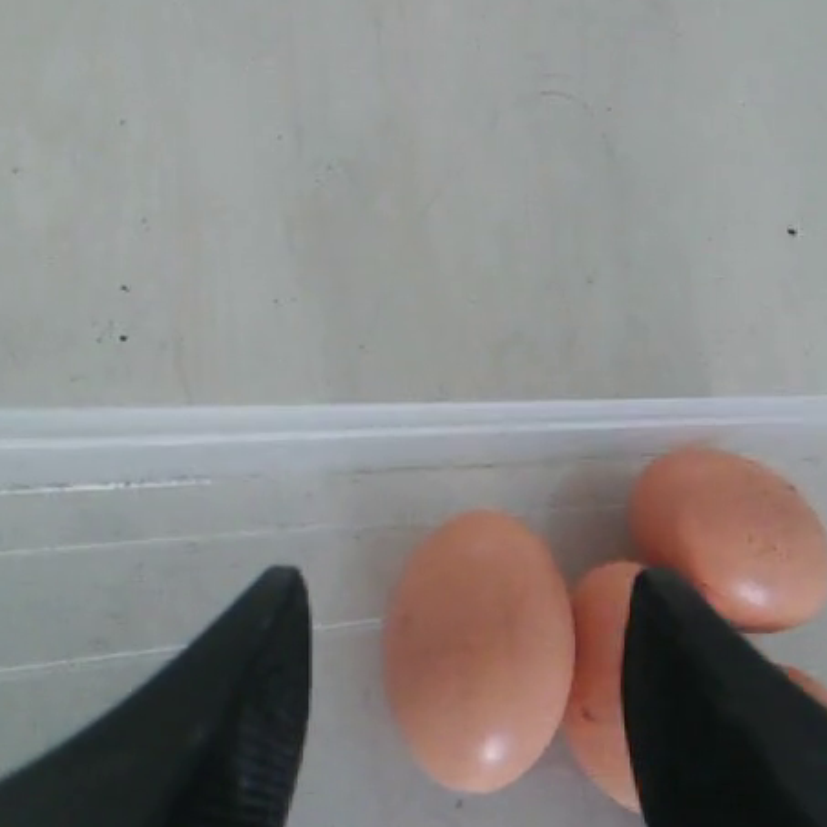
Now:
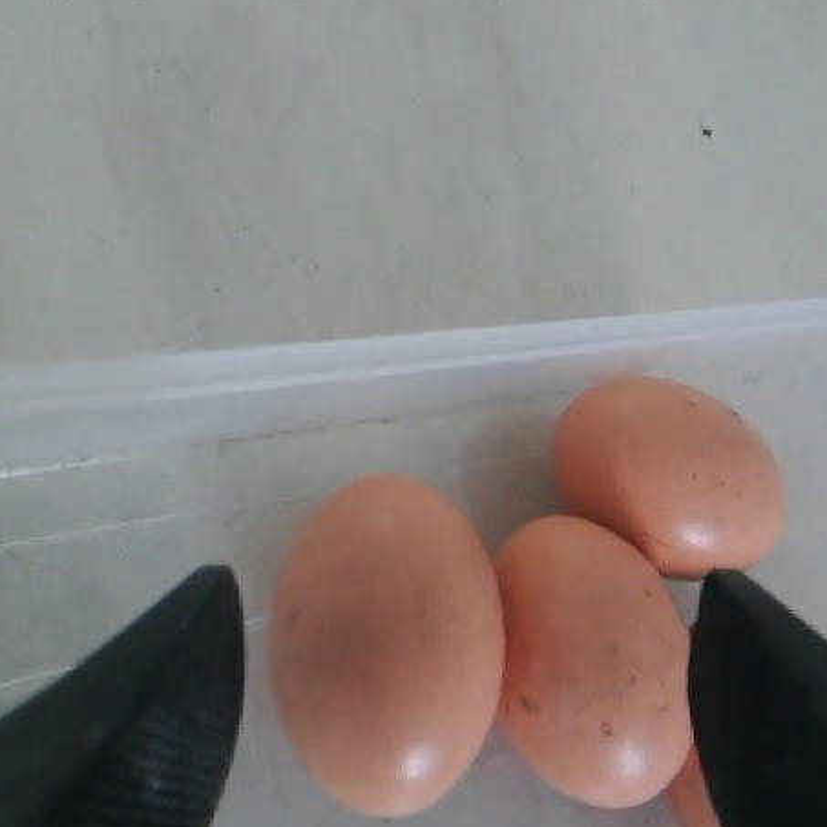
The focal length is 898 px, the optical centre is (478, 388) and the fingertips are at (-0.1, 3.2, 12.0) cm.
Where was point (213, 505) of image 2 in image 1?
[347, 522]
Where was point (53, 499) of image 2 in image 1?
[225, 505]
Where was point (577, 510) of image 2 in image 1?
[646, 558]
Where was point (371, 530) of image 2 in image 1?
[471, 555]
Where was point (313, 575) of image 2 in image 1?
[425, 586]
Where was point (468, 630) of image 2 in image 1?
[543, 644]
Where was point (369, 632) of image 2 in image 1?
[463, 638]
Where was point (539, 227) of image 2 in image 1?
[633, 309]
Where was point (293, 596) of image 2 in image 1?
[405, 603]
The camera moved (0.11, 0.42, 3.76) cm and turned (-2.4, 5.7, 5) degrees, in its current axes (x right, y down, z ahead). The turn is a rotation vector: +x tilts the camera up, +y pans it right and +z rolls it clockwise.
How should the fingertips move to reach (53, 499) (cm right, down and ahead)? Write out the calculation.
Same point in image 1: (225, 505)
Lens distortion: small
Without the rotation = (225, 505) rotated by (2.4, -5.7, -5) degrees = (137, 496)
Disparity in x = 137 - 53 = 84 px
Pixels from centre = 137 - 478 = -341 px
Depth = (focal length × move right - pixels from centre × move ahead) / disparity = (898 × 0.11 - (-341) × 3.76) / 84 = (98.78 - (-1282.16)) / 84 = 1380.94 / 84 = 16.4 cm
Right of the camera = (x - centre x) × depth / focal length = (53 - 478) × 16.4 / 898 = -7.8 cm
Down from the camera = (y - centre y) × depth / focal length = (499 - 388) × 16.4 / 898 = 2.0 cm
Offset = (right, down, depth) - fingertips = (-7.8, 2.0, 16.4) - (-0.1, 3.2, 12.0) = (-7.7, -1.2, 4.4) cm
Between the fingers? no
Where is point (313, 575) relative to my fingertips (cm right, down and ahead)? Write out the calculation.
Same point in image 1: (425, 586)
Lens distortion: small
Without the rotation = (425, 586) rotated by (2.4, -5.7, -5) degrees = (351, 556)
Disparity in x = 351 - 313 = 38 px
Pixels from centre = 351 - 478 = -127 px
Depth = (focal length × move right - pixels from centre × move ahead) / disparity = (898 × 0.11 - (-127) × 3.76) / 38 = (98.78 - (-477.52)) / 38 = 576.3 / 38 = 15.2 cm
Right of the camera = (x - centre x) × depth / focal length = (313 - 478) × 15.2 / 898 = -2.8 cm
Down from the camera = (y - centre y) × depth / focal length = (575 - 388) × 15.2 / 898 = 3.2 cm
Offset = (right, down, depth) - fingertips = (-2.8, 3.2, 15.2) - (-0.1, 3.2, 12.0) = (-2.7, 0.0, 3.2) cm
Between the fingers? no
